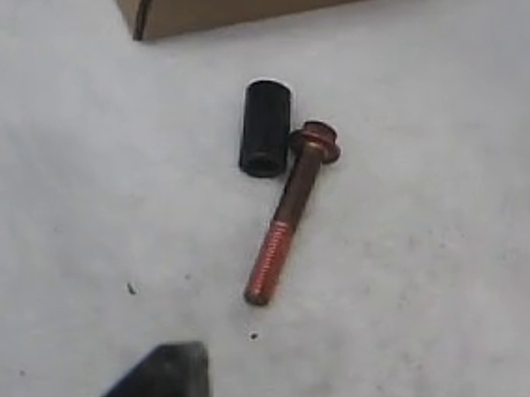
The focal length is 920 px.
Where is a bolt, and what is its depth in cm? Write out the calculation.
Pixel: (315, 143)
Endpoints: (269, 302), (322, 124)
Size in the image = √((322 - 269)² + (302 - 124)²) = 186 px
True size ≈ 6.9 cm
Distance from the camera = focal length × true size / size in the image = 920 × 6.9 / 186 = 34.1 cm
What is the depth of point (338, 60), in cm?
38.8
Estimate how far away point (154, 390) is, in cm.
10.0
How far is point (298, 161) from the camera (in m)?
0.34
